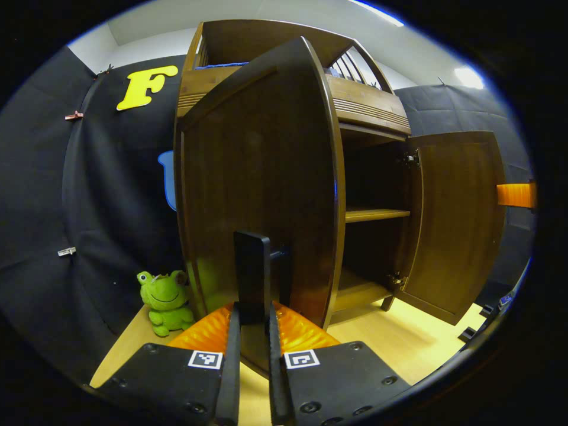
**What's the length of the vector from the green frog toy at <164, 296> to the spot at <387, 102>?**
81.7 cm

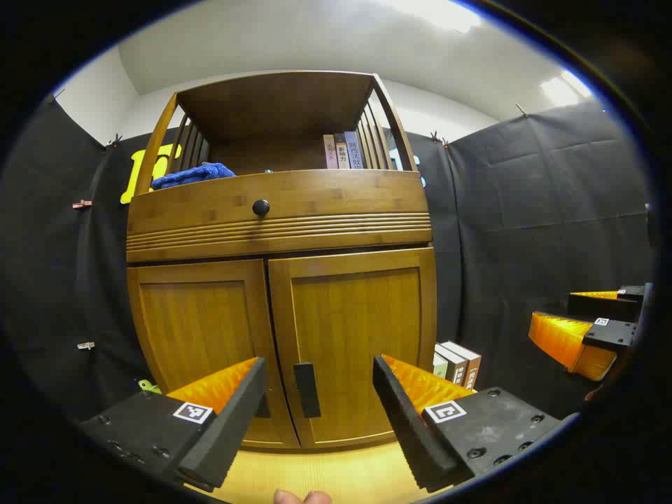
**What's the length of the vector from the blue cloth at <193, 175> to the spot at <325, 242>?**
30.4 cm

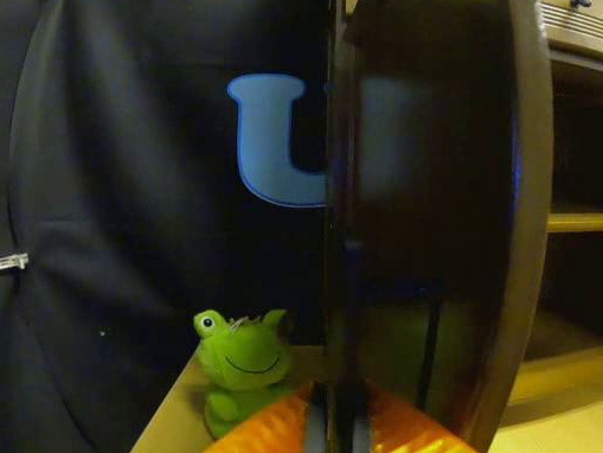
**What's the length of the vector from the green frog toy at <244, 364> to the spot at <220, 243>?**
37.5 cm

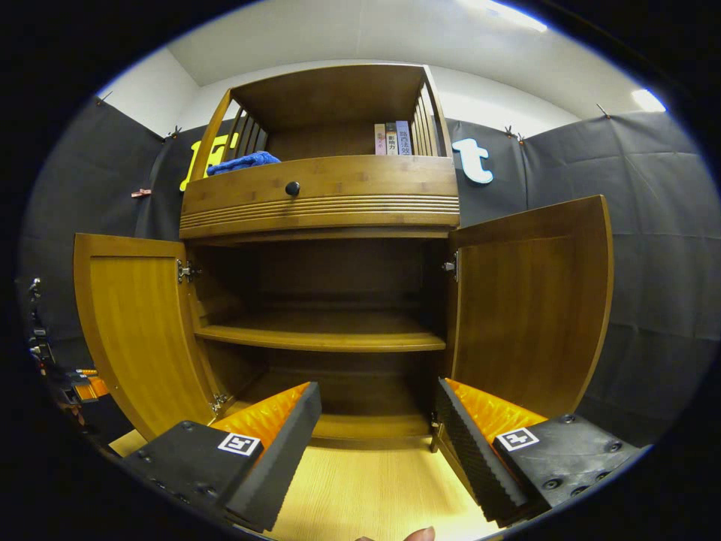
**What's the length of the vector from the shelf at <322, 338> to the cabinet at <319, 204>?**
28.8 cm

